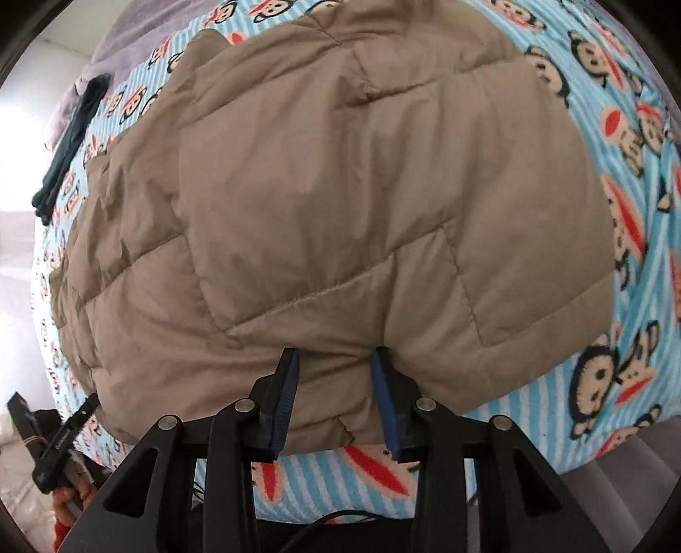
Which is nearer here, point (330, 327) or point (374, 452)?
point (330, 327)

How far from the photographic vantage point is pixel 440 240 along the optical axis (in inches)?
3.54

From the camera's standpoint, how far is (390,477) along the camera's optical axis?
14.1 cm

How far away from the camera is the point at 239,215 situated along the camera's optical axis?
10.6 cm

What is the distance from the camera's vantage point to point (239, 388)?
117mm

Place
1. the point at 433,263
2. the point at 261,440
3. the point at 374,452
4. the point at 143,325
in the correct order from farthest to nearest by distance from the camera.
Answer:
the point at 374,452 → the point at 143,325 → the point at 433,263 → the point at 261,440

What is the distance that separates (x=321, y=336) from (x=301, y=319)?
11 mm

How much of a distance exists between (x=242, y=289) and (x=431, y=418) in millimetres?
91

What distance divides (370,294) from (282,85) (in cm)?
10.8

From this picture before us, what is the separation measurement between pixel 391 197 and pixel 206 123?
108mm

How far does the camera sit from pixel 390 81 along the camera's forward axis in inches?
3.53

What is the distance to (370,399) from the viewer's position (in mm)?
111

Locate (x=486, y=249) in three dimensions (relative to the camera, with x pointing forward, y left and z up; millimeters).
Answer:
(83, -56, 15)

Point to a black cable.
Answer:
(309, 529)

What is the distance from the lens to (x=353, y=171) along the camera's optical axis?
0.096 m

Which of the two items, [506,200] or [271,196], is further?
[271,196]

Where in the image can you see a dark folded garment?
(68,144)

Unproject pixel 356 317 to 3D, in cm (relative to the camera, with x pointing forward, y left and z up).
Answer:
(10.3, -0.9, -1.1)

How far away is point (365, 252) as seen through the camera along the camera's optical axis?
0.098m
